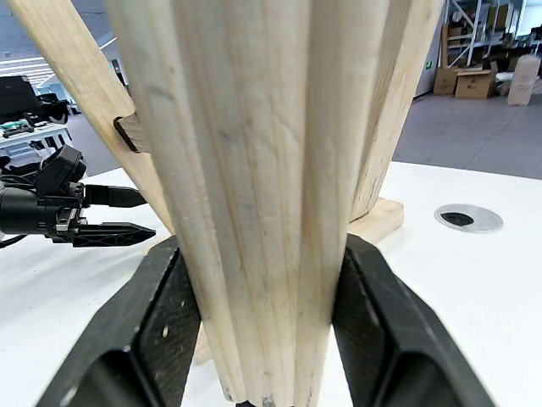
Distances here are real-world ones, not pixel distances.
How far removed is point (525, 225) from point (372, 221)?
0.149 metres

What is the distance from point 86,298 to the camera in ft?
0.840

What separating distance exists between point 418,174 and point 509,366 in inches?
11.51

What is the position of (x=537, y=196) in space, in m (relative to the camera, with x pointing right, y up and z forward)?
(0.308, 0.027, 0.290)

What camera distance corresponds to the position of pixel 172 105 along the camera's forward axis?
0.051 m

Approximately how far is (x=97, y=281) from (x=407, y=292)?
310mm

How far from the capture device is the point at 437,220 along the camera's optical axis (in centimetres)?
28.1

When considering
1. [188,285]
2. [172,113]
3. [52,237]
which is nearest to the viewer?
[172,113]

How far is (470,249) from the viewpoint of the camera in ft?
0.773

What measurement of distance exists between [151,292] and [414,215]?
306 millimetres

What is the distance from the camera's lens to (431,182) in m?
0.355

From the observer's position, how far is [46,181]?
10.27 inches

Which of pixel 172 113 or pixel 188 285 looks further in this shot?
pixel 188 285

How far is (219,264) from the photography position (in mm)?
68

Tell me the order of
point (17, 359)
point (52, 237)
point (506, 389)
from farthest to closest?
point (52, 237) > point (17, 359) > point (506, 389)

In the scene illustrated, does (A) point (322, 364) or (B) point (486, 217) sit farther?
(B) point (486, 217)

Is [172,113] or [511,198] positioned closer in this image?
[172,113]

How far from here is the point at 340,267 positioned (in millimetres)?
72

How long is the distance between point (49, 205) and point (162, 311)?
28.4cm

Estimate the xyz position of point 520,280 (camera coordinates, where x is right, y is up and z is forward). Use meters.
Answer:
(0.198, -0.047, 0.200)

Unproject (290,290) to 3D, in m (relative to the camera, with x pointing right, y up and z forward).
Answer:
(0.007, -0.020, 0.073)

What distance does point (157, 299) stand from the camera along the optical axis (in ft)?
0.196

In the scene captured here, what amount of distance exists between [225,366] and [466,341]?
6.36 inches
